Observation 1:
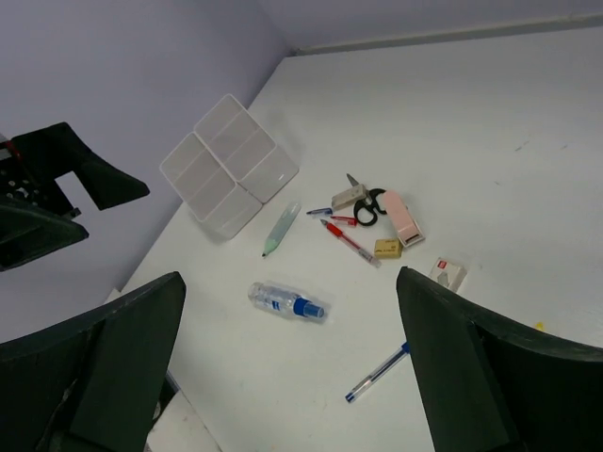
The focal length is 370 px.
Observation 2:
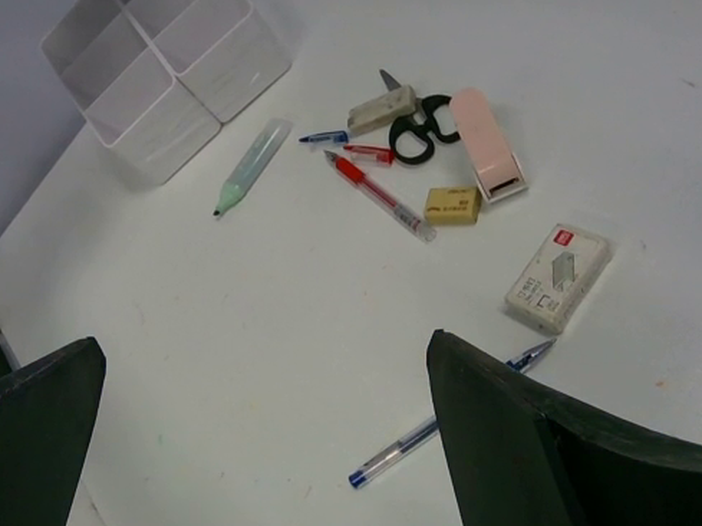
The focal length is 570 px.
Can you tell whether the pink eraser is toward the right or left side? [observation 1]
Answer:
Right.
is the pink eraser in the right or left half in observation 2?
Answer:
Right.
